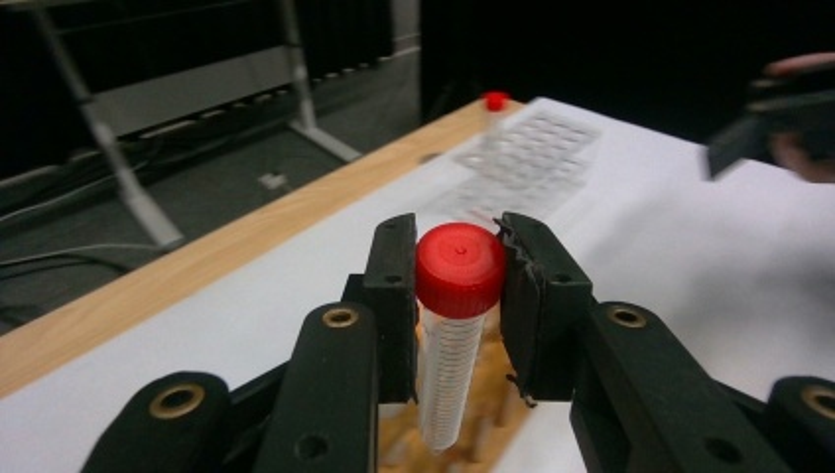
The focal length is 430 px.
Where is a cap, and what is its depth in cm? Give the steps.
Location: (459, 259)
Endpoints: (460, 223), (460, 318)
Apparent span = 318 - 223 = 95 px
Actual span ≈ 2.2 cm
Distance = focal length * actual span / apparent span = 430 * 2.2 / 95 = 10.0 cm
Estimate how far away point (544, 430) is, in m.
0.286
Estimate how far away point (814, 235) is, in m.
0.433
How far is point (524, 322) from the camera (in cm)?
8.2
